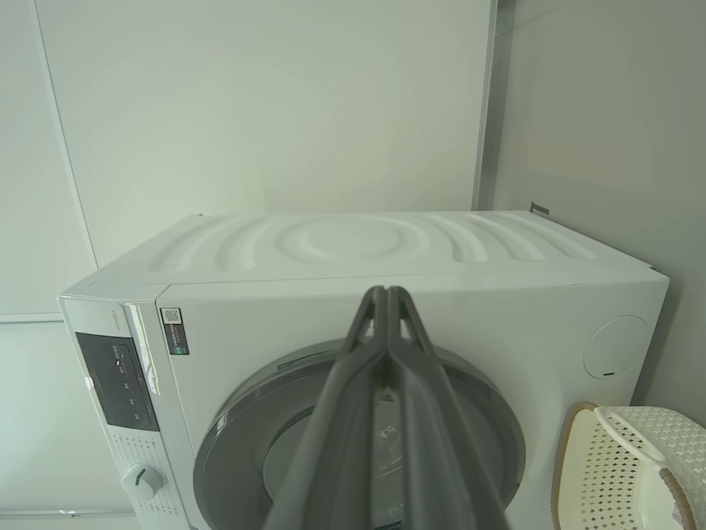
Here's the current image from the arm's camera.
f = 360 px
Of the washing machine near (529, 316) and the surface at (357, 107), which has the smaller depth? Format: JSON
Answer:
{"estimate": "washing machine near (529, 316)"}
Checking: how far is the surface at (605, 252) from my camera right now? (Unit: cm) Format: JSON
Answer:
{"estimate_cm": 51.7}
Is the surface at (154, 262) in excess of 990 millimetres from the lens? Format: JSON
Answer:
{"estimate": false}
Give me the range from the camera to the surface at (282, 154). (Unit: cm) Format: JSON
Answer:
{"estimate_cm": 95.1}
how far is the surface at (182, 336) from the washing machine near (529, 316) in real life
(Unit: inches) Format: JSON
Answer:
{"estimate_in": 16.6}
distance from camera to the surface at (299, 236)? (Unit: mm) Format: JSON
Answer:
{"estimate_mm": 582}
